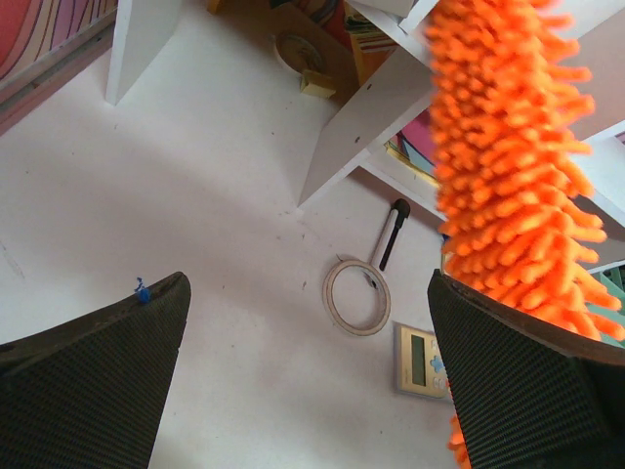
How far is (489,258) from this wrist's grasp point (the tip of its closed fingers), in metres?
0.12

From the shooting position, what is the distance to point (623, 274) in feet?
2.34

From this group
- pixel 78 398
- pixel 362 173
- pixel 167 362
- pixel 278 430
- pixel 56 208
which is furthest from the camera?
pixel 362 173

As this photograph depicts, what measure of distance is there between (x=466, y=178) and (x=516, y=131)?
0.124ft

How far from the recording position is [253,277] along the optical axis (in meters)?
0.42

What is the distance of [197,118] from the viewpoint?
46.1 centimetres

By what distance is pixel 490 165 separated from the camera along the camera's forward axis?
0.23m

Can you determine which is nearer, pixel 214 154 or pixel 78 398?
pixel 78 398

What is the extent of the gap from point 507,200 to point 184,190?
32.2 centimetres

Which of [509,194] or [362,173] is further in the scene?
[362,173]

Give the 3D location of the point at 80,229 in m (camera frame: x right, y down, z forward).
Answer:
(-0.211, -0.005, 0.346)

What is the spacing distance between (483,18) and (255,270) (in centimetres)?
30.6

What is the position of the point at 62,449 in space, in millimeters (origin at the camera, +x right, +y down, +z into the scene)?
(-51, 44, 77)

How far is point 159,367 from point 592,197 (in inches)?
16.40

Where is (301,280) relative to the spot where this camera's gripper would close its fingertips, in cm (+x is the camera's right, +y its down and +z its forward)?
(-1.2, 3.6, 29.8)

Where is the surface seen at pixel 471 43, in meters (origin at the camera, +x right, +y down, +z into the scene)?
(0.108, -0.130, 0.259)

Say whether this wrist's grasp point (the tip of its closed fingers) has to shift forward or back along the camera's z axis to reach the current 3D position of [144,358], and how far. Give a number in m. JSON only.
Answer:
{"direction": "back", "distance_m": 0.040}

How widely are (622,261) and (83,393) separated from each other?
0.55 metres

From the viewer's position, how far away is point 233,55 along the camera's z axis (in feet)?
1.76

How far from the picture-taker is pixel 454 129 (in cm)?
25.1

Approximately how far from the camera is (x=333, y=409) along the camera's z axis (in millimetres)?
405

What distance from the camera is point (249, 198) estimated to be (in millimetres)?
456

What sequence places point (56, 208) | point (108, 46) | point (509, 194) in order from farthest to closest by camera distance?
point (108, 46) > point (56, 208) > point (509, 194)

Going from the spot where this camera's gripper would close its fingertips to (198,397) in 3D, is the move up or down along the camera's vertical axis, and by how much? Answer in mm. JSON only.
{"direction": "down", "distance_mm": 128}

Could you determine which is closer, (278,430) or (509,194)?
(509,194)

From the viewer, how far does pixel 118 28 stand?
328 millimetres

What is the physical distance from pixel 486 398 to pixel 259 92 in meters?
0.51
